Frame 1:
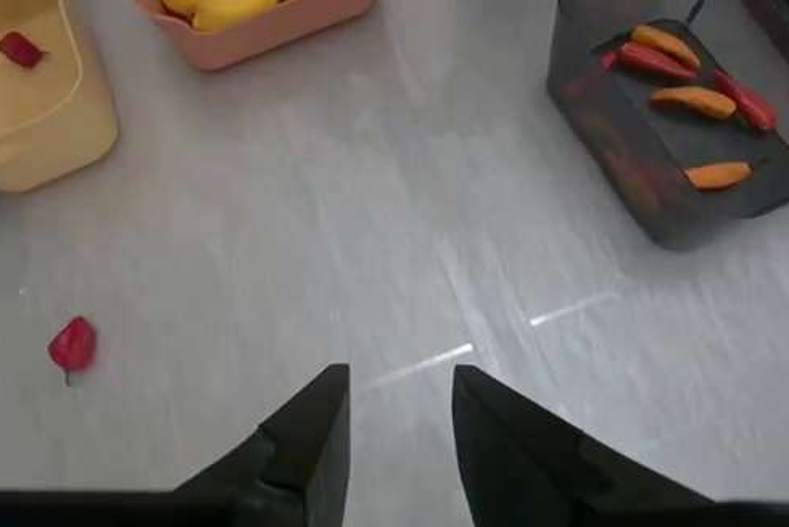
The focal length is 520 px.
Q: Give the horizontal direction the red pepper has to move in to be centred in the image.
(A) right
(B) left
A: B
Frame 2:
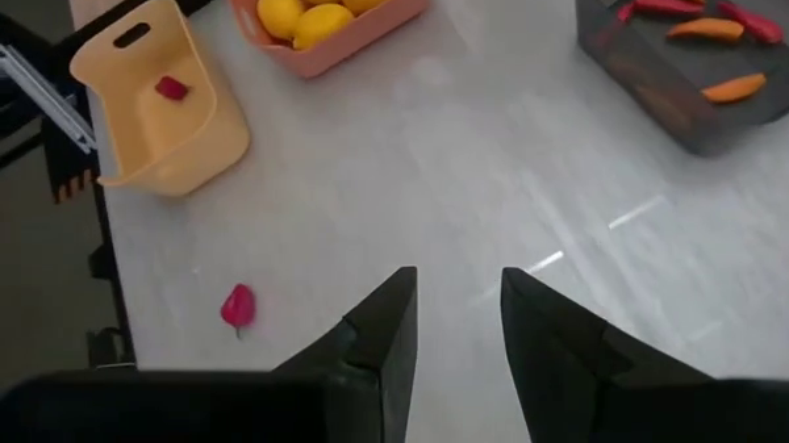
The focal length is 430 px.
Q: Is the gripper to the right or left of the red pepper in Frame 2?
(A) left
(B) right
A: A
